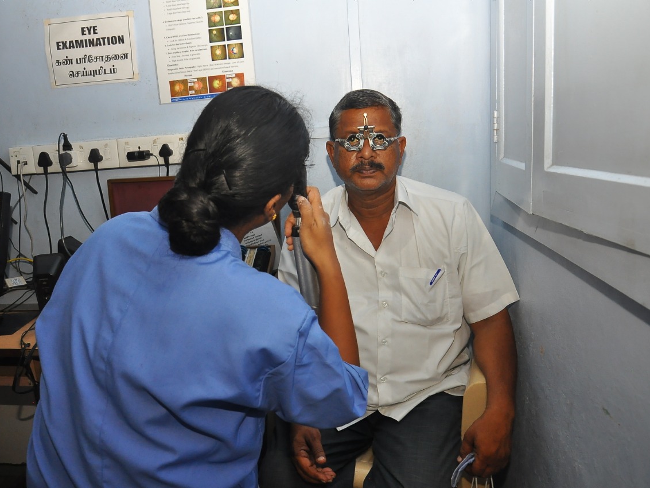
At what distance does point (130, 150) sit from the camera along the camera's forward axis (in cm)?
210

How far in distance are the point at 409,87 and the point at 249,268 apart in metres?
1.42

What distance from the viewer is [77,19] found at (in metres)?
2.08

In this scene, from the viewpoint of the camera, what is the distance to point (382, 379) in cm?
145

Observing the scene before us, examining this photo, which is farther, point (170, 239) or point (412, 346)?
point (412, 346)

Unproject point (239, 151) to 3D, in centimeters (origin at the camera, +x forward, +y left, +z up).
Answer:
(80, 14, 15)

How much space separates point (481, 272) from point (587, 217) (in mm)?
629

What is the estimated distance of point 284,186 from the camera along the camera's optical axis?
88 cm

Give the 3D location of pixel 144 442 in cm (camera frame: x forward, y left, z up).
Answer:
(78, 29, -32)

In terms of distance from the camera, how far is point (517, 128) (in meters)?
1.39

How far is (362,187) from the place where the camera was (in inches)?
59.4

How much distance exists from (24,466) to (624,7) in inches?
112

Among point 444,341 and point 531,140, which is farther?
point 444,341

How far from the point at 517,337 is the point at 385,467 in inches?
22.4

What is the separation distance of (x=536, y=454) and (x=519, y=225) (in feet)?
2.05

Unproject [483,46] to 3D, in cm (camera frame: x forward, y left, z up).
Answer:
(192, -61, 76)

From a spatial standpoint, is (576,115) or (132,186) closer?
(576,115)

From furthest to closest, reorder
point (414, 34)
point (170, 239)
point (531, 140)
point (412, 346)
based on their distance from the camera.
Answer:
point (414, 34) > point (412, 346) > point (531, 140) > point (170, 239)

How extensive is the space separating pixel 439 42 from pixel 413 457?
4.94ft

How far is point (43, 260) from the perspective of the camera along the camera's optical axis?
1815 mm

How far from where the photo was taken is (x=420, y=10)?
1.92m

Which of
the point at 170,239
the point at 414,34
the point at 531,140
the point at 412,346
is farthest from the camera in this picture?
the point at 414,34

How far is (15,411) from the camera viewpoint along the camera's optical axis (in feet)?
7.54
